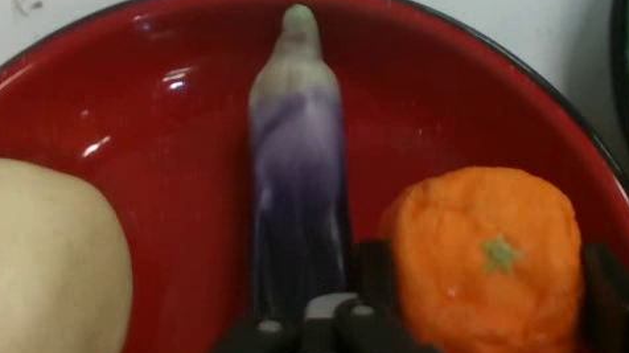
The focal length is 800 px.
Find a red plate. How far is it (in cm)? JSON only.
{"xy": [127, 101], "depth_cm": 27.2}
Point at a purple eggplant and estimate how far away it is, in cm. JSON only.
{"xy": [303, 233], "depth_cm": 22.4}
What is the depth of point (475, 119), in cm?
24.5
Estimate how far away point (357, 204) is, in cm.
25.5
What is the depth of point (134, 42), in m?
0.261
